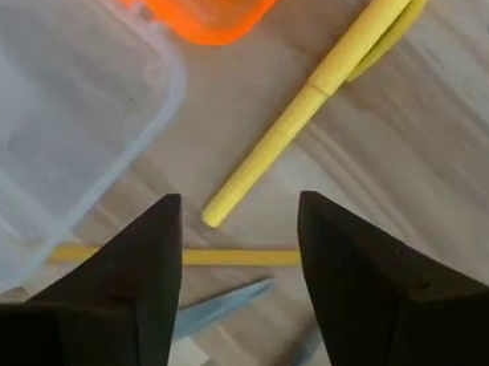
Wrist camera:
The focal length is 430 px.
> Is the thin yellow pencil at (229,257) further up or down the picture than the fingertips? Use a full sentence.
The thin yellow pencil at (229,257) is further down in the picture.
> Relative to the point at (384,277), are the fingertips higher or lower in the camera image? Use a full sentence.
In the camera image, the fingertips appear higher than the point at (384,277).
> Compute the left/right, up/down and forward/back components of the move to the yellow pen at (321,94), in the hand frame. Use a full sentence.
It needs 0.039 m to the right, 0.011 m up and 0.073 m forward.
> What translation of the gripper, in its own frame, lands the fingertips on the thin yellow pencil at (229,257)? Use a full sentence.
Shift 0.004 m to the right, 0.067 m down and 0.071 m forward.
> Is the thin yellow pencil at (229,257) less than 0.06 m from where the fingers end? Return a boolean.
false
